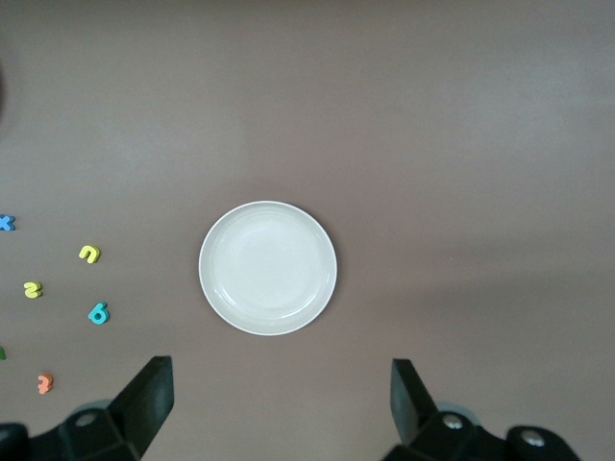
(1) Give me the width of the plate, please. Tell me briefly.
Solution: Probably around 20.0 cm.
